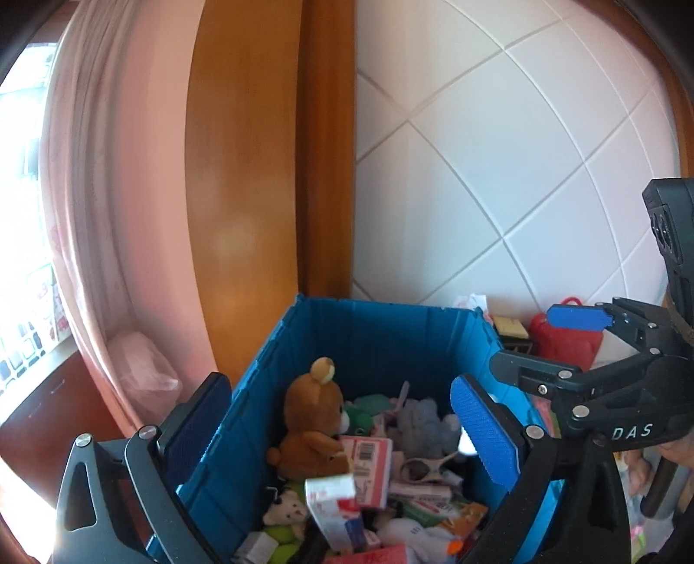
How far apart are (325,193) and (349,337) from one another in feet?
1.093

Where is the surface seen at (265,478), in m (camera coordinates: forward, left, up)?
(0.302, 0.108, -0.258)

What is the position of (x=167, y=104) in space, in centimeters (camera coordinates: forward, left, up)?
(60.3, 61.6, 67.7)

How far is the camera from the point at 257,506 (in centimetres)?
26.4

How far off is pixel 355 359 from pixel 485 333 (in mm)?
298

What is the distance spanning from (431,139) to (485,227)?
282 millimetres

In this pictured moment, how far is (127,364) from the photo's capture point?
2.455ft

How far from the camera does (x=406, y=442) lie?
38.3cm

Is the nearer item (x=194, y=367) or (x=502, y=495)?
(x=502, y=495)

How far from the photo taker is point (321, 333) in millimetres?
602

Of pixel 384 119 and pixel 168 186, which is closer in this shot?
pixel 384 119

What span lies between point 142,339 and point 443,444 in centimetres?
109.6

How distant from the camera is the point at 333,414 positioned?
0.366 meters

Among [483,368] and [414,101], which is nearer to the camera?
[483,368]

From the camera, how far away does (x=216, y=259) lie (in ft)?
2.059

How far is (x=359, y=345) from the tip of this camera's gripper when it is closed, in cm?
47.7

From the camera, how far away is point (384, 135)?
592mm

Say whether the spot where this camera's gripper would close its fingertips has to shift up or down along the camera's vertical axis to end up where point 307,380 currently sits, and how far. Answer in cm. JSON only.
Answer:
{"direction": "down", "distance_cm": 9.0}

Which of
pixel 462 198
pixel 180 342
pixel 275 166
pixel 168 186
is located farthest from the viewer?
pixel 180 342

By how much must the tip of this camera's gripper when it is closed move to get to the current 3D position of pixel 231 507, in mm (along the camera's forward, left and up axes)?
(83, 126, -207)

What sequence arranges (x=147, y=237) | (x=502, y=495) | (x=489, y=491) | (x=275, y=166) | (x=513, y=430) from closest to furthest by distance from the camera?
(x=513, y=430) < (x=502, y=495) < (x=489, y=491) < (x=275, y=166) < (x=147, y=237)

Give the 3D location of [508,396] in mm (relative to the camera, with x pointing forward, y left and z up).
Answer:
(326, -252, -152)

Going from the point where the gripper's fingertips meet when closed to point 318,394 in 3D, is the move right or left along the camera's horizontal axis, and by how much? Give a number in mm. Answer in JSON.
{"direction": "left", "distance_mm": 33}

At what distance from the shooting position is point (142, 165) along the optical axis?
708 mm

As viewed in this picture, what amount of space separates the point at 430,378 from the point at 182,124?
3.469 ft

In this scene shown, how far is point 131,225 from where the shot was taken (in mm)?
815

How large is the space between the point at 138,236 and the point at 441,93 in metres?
1.173
